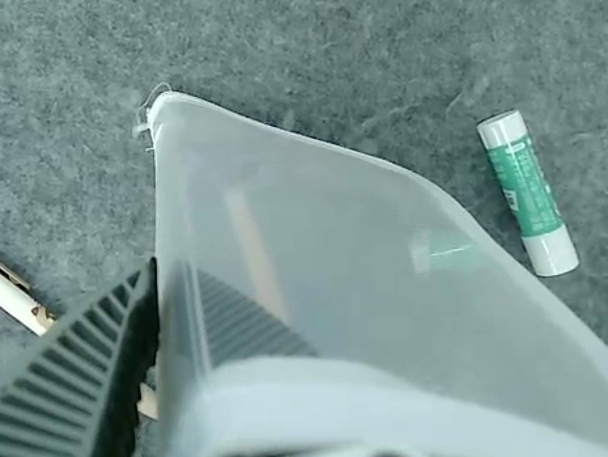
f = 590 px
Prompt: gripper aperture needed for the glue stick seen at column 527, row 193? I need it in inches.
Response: around 0.8 in

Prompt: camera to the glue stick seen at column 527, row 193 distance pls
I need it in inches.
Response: around 10.4 in

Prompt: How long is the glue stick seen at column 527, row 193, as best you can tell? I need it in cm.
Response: around 7.7 cm

